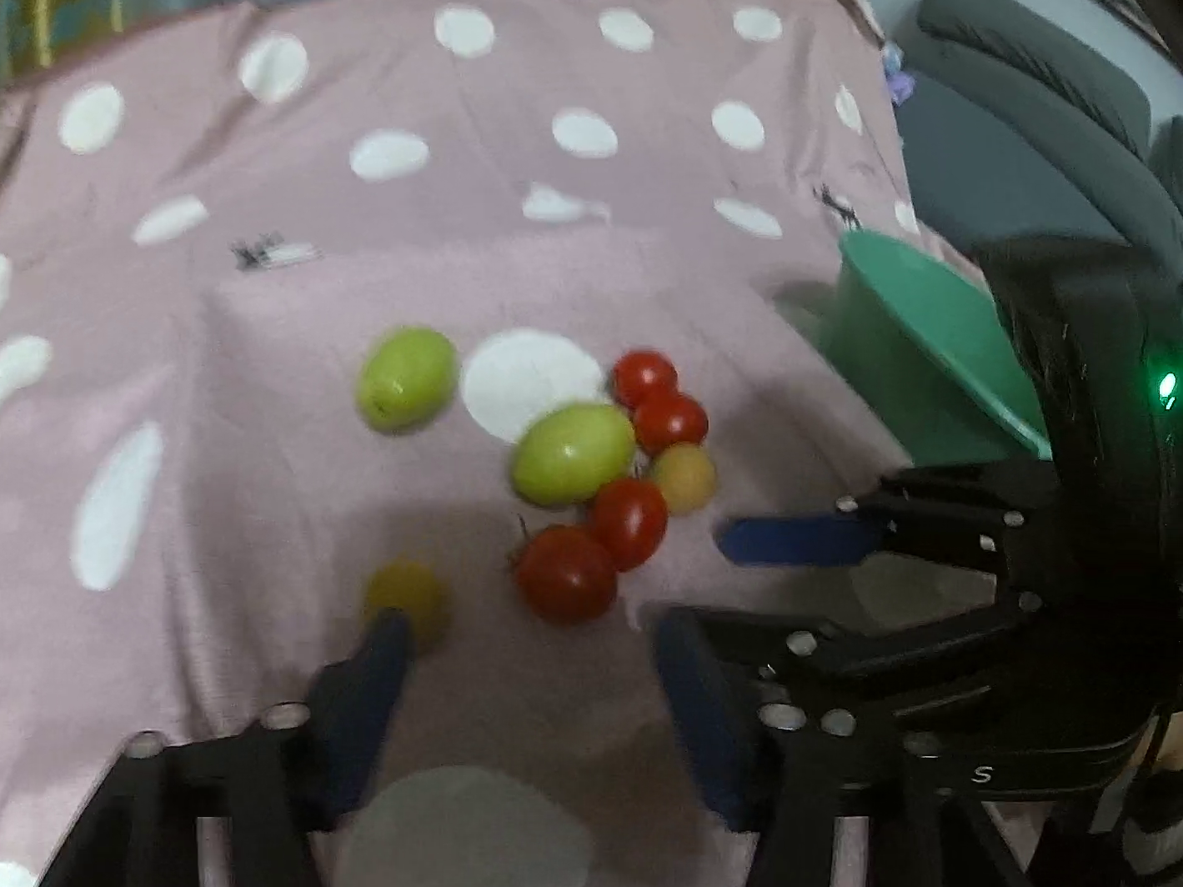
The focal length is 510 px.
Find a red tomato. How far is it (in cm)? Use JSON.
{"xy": [567, 575], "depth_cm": 14.9}
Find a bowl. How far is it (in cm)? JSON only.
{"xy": [921, 339], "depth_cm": 16.1}
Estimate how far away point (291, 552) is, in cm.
16.2
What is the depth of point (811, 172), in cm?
46.6
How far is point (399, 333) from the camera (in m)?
0.197
